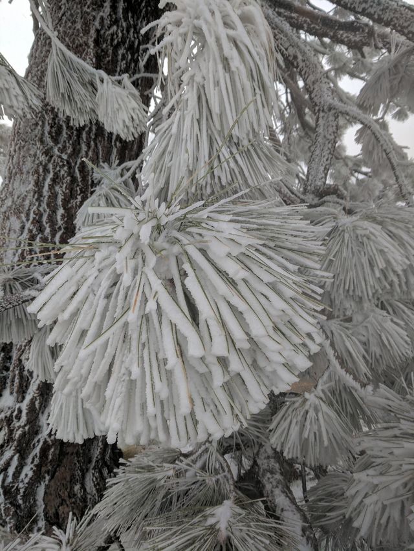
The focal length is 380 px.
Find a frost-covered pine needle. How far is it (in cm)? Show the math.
Pixel: (179, 316)
Edges: (55, 384), (321, 249)
Span in the image = sqrt((321 - 55)^2 + (384 - 249)^2) = 298 px
True span: about 30.0 cm
Depth = focal length * true span / span in the image = 380 * 30.0 / 298 = 38.3 cm
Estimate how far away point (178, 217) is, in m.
0.42
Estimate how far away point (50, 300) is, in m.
0.40
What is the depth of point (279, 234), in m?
0.44
